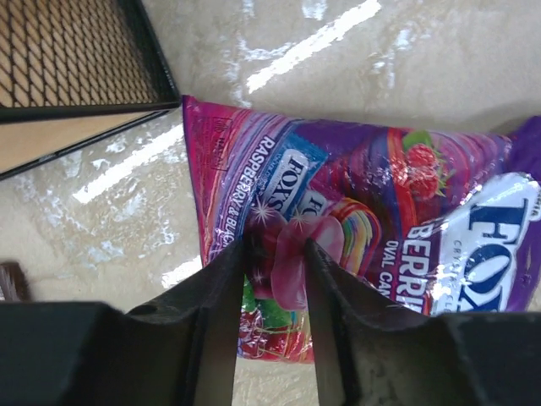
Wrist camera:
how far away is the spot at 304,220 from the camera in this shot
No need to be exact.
approximately 13 cm
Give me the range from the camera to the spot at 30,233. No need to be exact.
approximately 19 cm
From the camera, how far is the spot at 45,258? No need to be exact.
approximately 19 cm
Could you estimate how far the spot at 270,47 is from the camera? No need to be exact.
approximately 14 cm
